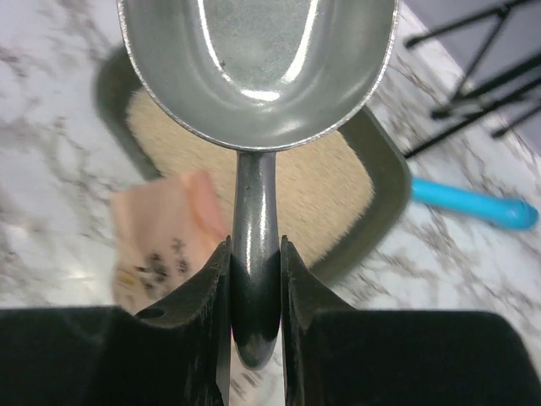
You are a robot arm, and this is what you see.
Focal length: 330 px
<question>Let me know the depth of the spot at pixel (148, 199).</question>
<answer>Measured from the camera, the spot at pixel (148, 199) is 264 mm away.</answer>
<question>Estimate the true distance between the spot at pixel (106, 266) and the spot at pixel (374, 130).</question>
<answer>The Euclidean distance from the spot at pixel (106, 266) to the spot at pixel (374, 130) measures 362 mm.</answer>
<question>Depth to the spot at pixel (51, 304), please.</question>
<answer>The distance from the camera to the spot at pixel (51, 304) is 368 mm.</answer>
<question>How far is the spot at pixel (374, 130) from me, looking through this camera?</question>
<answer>The image puts the spot at pixel (374, 130) at a depth of 414 mm.</answer>
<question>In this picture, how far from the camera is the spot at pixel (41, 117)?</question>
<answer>The camera sees the spot at pixel (41, 117) at a depth of 387 mm.</answer>
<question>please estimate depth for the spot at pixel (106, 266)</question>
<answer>In camera coordinates, the spot at pixel (106, 266) has a depth of 384 mm.</answer>
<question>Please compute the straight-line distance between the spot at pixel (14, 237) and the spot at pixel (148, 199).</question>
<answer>The straight-line distance between the spot at pixel (14, 237) and the spot at pixel (148, 199) is 221 mm.</answer>
